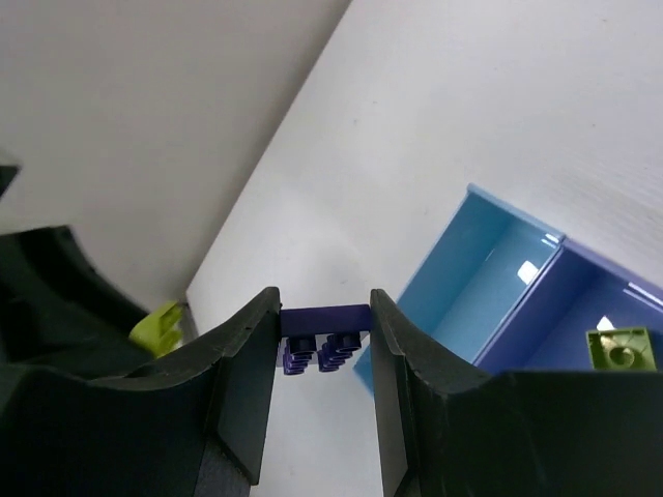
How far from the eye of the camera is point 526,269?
30.7 centimetres

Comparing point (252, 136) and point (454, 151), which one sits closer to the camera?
point (454, 151)

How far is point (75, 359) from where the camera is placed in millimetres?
253

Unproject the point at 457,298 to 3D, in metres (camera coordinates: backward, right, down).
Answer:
(-0.341, 0.098, 0.045)

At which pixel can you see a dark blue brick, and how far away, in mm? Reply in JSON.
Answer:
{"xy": [324, 331], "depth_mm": 137}

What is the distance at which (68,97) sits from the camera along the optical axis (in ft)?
1.63

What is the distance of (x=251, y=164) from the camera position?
2.186ft

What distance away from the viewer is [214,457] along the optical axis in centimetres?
7.3

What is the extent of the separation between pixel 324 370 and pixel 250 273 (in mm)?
448

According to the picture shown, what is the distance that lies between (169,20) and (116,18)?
2.31 inches

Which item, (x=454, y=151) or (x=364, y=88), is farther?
(x=364, y=88)

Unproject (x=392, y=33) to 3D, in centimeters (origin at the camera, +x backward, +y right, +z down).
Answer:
(-48.3, 6.1, -25.3)

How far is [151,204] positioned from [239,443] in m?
0.61

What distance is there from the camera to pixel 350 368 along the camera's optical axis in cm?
41.1

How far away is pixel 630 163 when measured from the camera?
0.897 feet

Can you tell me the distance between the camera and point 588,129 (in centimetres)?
29.8

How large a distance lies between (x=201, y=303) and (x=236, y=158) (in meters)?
0.25

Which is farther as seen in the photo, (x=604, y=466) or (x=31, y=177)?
(x=31, y=177)
